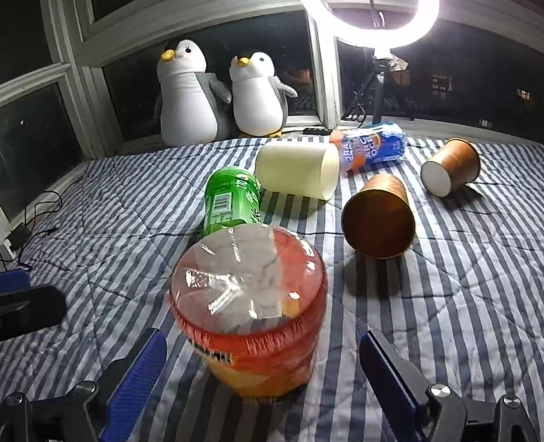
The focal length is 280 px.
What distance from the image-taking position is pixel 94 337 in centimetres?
22.0

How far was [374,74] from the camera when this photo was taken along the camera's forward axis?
528 millimetres

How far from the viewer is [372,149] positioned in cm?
40.8

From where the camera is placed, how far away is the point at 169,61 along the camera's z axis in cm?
54.4

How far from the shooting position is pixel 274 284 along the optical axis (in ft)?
0.418

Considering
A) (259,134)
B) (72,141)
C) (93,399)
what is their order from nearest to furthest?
(93,399) → (259,134) → (72,141)

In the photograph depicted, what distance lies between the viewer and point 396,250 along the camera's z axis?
0.841 feet

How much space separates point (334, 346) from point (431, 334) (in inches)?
3.29

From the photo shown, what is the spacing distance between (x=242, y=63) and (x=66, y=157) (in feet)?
2.106

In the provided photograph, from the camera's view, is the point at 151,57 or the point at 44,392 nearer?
the point at 44,392

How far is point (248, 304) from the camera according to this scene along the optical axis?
120 millimetres

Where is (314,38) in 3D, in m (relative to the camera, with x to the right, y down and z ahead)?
(0.103, -0.435, 0.551)

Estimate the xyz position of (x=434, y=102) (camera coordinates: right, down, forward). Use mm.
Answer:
(430, -329, 601)

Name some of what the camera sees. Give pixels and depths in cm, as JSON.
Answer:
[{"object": "green bottle", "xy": [231, 203], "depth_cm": 27.8}, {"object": "orange plastic cup", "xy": [256, 309], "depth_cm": 11.9}, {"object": "blue-orange bottle", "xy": [371, 146], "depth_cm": 40.6}, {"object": "cream cup", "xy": [297, 169], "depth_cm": 34.2}]

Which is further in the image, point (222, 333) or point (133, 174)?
point (133, 174)

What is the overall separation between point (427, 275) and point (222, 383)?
210mm

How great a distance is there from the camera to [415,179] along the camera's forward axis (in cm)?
39.1

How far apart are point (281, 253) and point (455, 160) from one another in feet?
1.057
